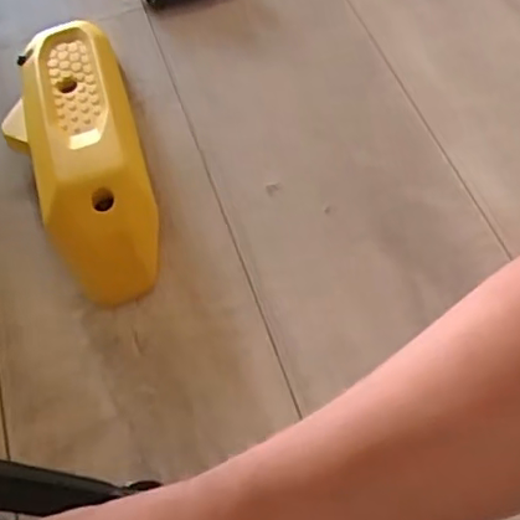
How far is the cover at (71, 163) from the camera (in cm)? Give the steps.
Edges: (42, 31), (121, 303)
Real size ≈ 25.0 cm
Size in pixels = sqrt((121 - 42)^2 + (303 - 31)^2) = 283 px
Focal length ≈ 710 px
Depth = focal length * real size / size in pixels = 710 * 25.0 / 283 = 62.7 cm
